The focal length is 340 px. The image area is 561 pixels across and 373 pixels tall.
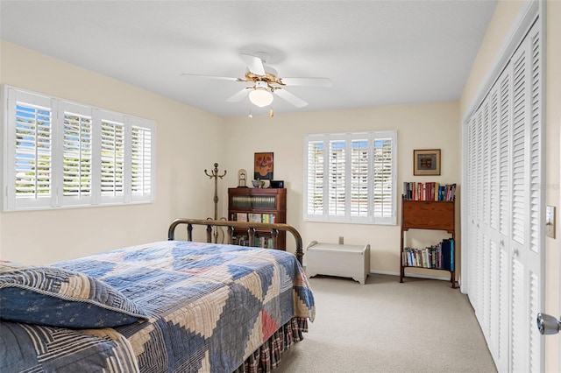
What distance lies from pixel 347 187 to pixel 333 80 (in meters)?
1.90

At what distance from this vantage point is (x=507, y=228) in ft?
6.70

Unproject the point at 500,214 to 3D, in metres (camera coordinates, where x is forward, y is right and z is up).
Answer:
(2.29, 1.46, -0.18)

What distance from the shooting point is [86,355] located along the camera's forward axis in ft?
3.60

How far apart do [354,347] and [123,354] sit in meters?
2.08

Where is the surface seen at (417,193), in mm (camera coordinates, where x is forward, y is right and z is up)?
(4676, 1862, -101)

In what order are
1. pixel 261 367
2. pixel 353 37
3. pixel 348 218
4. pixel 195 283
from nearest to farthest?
pixel 195 283
pixel 261 367
pixel 353 37
pixel 348 218

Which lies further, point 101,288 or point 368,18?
point 368,18

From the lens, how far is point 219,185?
6.00 meters

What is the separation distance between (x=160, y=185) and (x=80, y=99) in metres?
1.48

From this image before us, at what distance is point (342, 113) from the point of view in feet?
17.4

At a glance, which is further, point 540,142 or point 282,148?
point 282,148

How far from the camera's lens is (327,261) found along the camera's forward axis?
480cm

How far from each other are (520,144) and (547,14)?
700mm

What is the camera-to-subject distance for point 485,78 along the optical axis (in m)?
2.58

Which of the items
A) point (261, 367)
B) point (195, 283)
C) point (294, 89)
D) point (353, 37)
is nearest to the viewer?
point (195, 283)

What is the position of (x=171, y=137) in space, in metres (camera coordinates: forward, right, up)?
(4.79, -1.52, 0.69)

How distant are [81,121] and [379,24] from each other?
300cm

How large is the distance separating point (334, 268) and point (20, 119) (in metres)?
3.88

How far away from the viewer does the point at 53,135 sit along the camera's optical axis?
327cm

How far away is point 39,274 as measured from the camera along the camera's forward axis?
1137 mm

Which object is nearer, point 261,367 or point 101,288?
point 101,288

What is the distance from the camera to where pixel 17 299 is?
105cm
